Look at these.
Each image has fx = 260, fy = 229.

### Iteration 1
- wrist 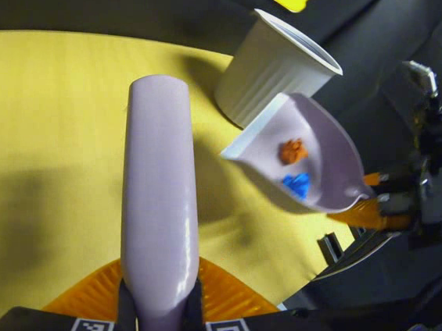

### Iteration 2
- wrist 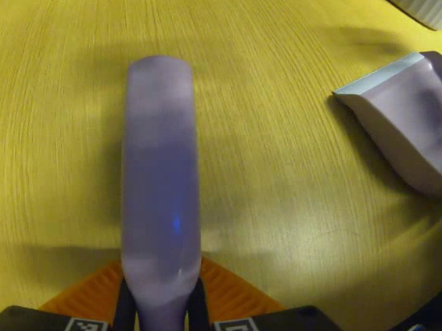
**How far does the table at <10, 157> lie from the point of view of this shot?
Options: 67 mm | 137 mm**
137 mm

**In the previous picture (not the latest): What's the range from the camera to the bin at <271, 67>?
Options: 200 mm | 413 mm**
413 mm

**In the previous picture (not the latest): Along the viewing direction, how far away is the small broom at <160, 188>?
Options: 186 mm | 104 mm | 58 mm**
104 mm

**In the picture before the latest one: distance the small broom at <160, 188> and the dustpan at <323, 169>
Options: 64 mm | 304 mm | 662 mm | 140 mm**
304 mm

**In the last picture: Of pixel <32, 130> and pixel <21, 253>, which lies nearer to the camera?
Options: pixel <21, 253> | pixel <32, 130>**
pixel <21, 253>

